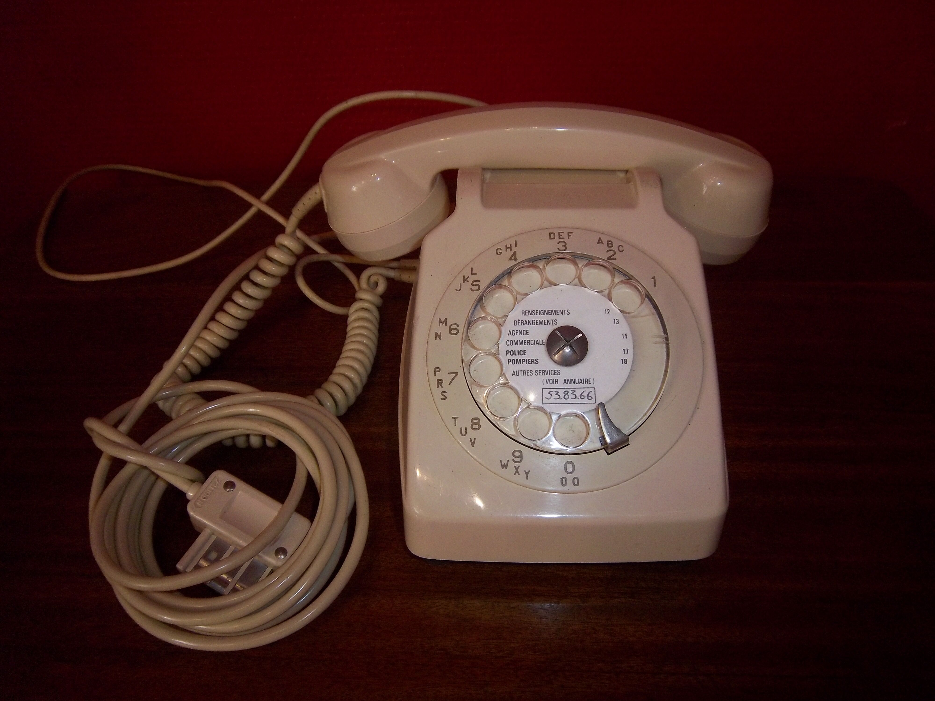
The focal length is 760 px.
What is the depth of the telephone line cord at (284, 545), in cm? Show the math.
Edge pixels: (365, 94), (214, 652)
Real size parallel to the image plane ≈ 29.4 cm
Size in the image = √((365 − 214)² + (652 − 94)²) = 578 px
Distance from the camera = focal length × real size ÷ size in the image = 760 × 29.4 ÷ 578 = 38.7 cm
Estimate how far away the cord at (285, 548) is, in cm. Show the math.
Edge pixels: (367, 92), (216, 649)
Real size parallel to the image plane ≈ 29.3 cm
Size in the image = √((367 − 216)² + (649 − 92)²) = 577 px
Distance from the camera = focal length × real size ÷ size in the image = 760 × 29.3 ÷ 577 = 38.6 cm
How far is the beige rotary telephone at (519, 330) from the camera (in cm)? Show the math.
Edge pixels: (545, 103), (545, 561)
Real size parallel to the image plane ≈ 21.3 cm
Size in the image = 561 − 103 = 458 px
Distance from the camera = focal length × real size ÷ size in the image = 760 × 21.3 ÷ 458 = 35.3 cm
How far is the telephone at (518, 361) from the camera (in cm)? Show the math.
Edge pixels: (544, 105), (544, 561)
Real size parallel to the image plane ≈ 21.1 cm
Size in the image = 561 − 105 = 456 px
Distance from the camera = focal length × real size ÷ size in the image = 760 × 21.1 ÷ 456 = 35.2 cm
